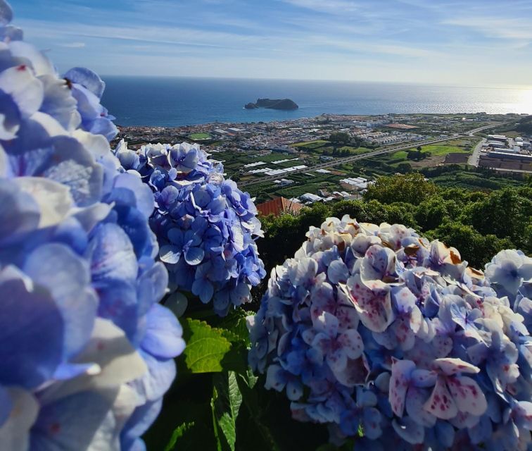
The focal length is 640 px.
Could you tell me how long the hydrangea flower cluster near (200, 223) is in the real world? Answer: ~18.0 cm.
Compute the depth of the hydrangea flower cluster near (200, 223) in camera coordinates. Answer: ~63.6 cm.
